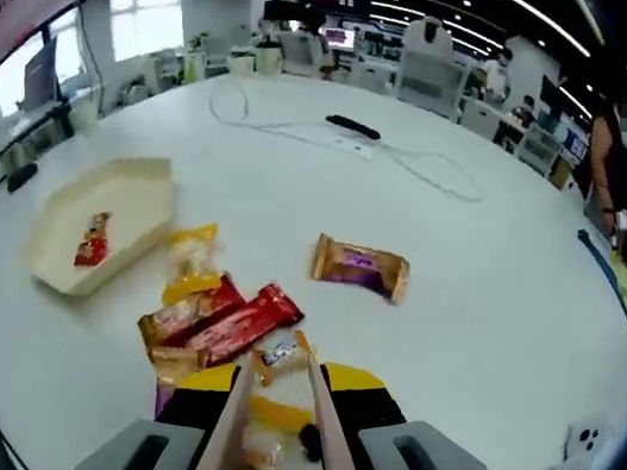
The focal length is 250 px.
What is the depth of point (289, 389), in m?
0.145
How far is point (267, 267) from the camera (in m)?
0.211
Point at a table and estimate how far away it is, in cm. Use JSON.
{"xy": [491, 274], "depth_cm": 21.3}
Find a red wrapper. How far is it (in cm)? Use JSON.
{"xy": [243, 324], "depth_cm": 16.2}
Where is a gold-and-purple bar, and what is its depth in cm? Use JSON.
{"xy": [361, 269], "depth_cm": 19.5}
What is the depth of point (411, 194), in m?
0.298
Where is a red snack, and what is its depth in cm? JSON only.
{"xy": [92, 240], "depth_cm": 19.7}
